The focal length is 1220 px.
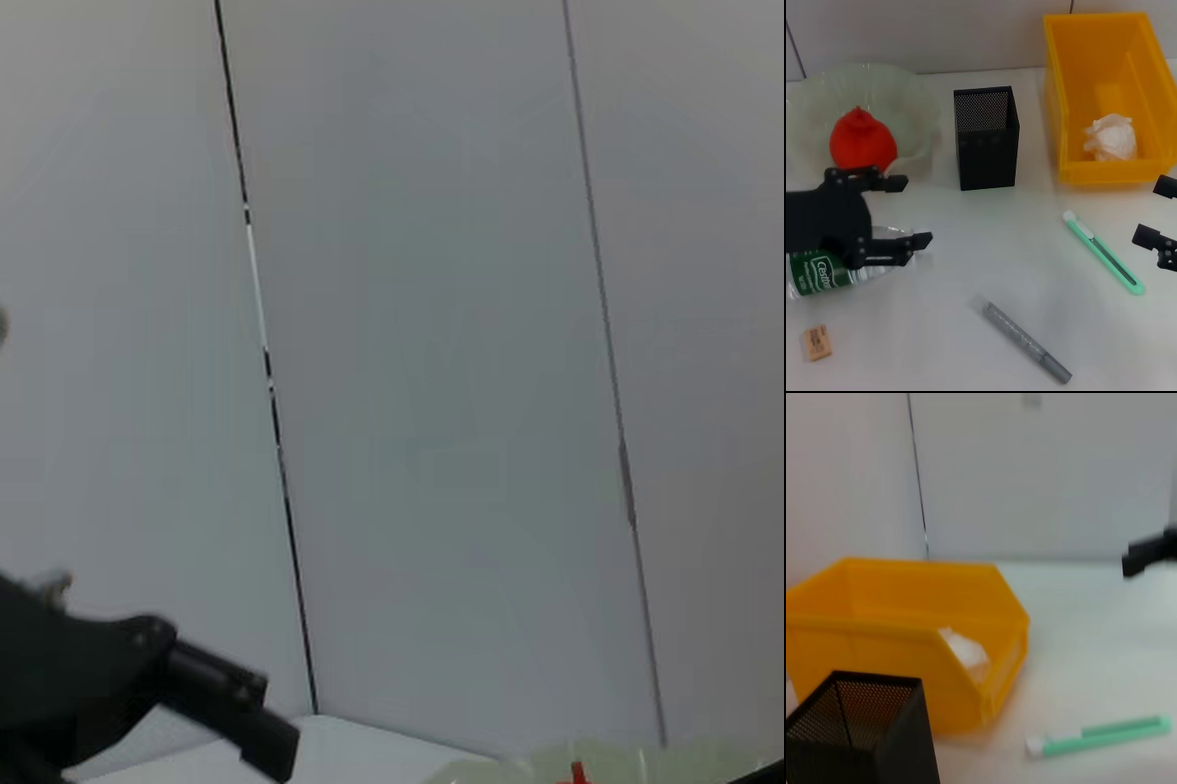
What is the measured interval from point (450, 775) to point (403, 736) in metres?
0.31

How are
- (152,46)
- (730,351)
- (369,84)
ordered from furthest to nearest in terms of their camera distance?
(152,46) → (369,84) → (730,351)

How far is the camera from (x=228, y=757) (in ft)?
3.10

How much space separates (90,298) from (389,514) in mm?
291

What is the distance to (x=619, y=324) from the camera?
71.0cm

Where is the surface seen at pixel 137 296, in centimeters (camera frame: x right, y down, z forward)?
(-20.5, -7.7, 98.6)

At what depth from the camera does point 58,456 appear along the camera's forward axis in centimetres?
94.2

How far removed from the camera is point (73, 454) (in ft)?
3.12

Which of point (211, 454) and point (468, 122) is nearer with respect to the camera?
point (468, 122)

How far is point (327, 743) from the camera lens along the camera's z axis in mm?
942

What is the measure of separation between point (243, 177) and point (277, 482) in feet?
0.86

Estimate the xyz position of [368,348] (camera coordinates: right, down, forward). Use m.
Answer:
(-0.018, -0.032, 0.925)

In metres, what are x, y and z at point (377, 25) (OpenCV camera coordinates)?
(-0.010, -0.257, 0.867)

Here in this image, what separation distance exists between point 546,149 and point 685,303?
0.14m

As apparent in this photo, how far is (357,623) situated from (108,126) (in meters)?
0.44

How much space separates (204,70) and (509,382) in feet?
1.40

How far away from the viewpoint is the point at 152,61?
1.01 metres

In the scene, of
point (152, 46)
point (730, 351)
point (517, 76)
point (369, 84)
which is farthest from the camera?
point (152, 46)

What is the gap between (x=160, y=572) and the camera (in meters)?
0.98

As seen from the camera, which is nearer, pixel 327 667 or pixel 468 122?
pixel 468 122

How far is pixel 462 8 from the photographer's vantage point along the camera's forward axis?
0.79 m

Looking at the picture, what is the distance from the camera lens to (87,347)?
0.96m

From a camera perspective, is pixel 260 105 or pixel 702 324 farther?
pixel 260 105
